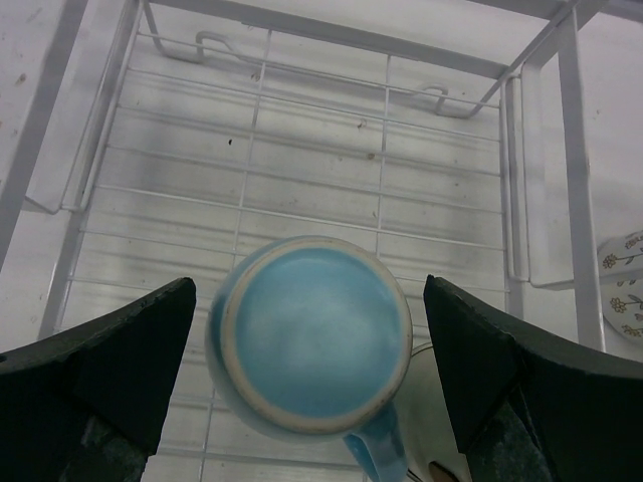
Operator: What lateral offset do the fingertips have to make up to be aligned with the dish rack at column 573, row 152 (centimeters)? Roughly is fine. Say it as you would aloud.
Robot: fourteen centimetres to the right
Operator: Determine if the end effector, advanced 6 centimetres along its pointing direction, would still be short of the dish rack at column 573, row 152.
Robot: yes
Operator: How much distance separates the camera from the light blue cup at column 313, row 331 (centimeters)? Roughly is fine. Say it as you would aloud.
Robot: eleven centimetres
